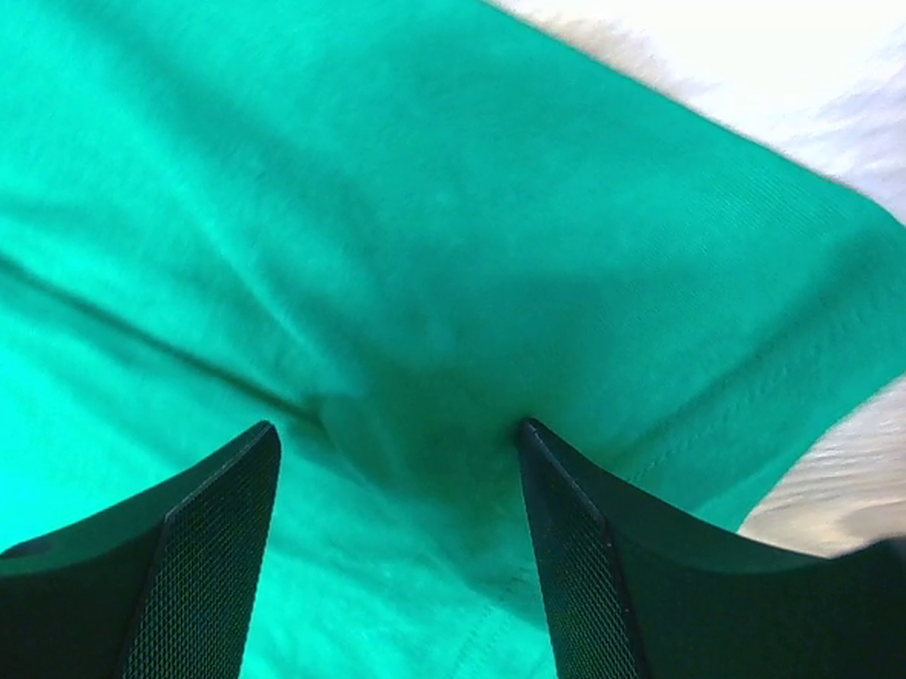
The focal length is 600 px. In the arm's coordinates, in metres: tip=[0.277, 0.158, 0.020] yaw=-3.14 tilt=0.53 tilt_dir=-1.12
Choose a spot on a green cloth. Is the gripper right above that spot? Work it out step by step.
Green cloth: pixel (373, 221)
Going straight down, the gripper lands at: (399, 427)
Offset right in the picture ≈ -0.005 m
Offset up in the picture ≈ 0.051 m
Picture right, in the arm's axes = (cos(yaw), sin(yaw)) = (cos(-3.14), sin(-3.14)) = (-1.000, -0.002)
Picture up, in the arm's axes = (-sin(yaw), cos(yaw)) = (0.002, -1.000)
Move = offset right × picture right + offset up × picture up = -0.005 × (-1.000, -0.002) + 0.051 × (0.002, -1.000) = (0.005, -0.051) m
New position = tip + move = (0.277, 0.158) + (0.005, -0.051) = (0.282, 0.107) m
Length of the move = √(0.005² + (-0.051)²) = 0.051 m
Lined up (within 0.02 m)? 0.051 ≥ 0.02, so no
